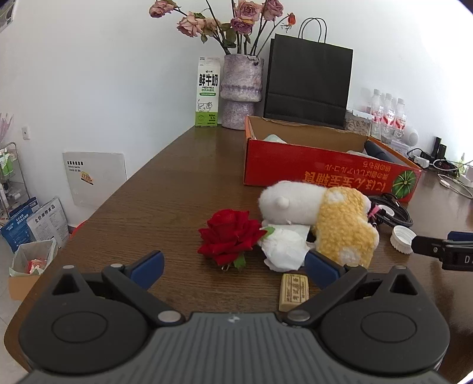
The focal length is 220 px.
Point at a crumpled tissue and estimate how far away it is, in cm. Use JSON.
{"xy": [284, 248], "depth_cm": 18.2}
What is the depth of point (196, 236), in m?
0.226
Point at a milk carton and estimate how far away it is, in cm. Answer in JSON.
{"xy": [207, 92], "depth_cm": 64.7}
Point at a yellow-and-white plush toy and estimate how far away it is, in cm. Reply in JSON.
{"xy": [340, 227], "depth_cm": 17.4}
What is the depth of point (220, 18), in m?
0.593
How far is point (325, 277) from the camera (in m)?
0.107
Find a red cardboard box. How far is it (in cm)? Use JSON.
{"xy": [325, 174], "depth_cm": 31.5}
